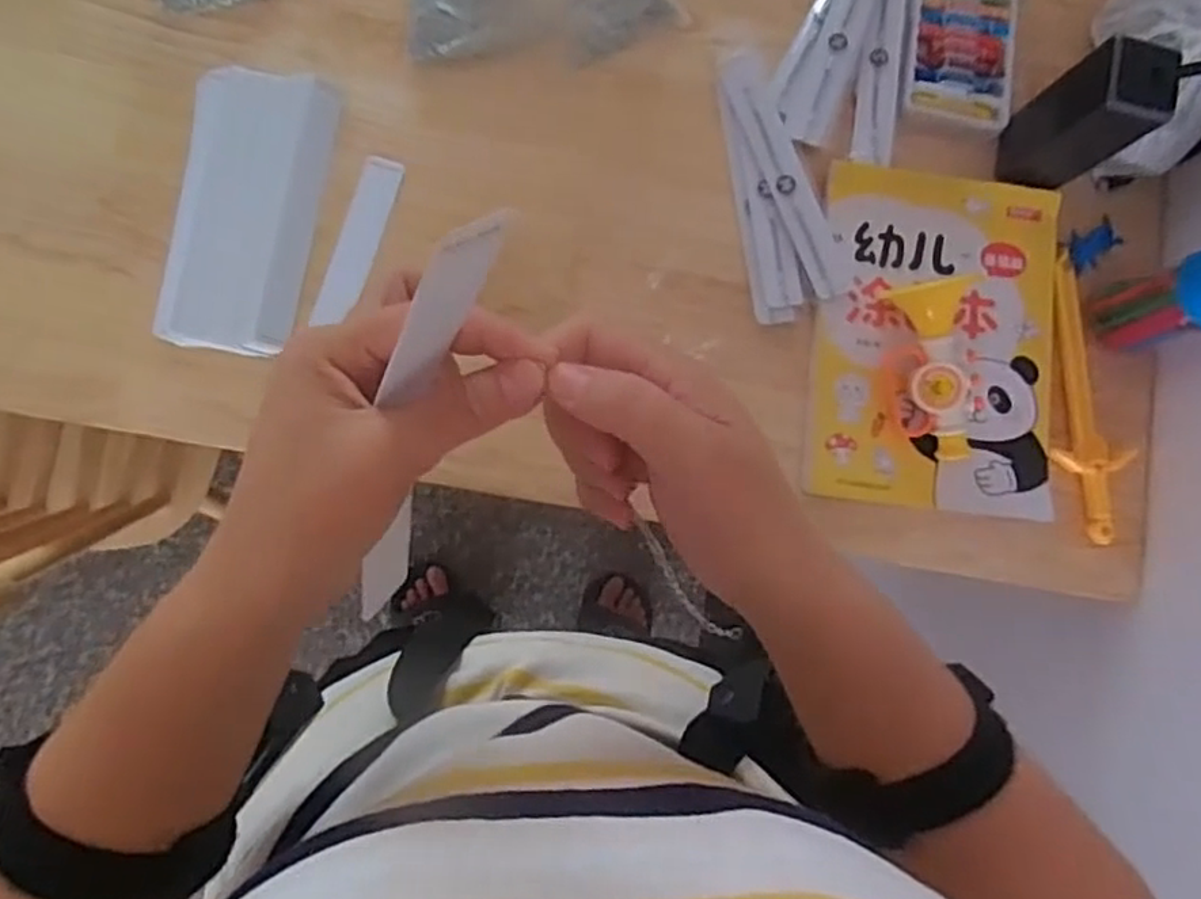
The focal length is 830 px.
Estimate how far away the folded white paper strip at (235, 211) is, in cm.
59.2
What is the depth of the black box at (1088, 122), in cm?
59.0
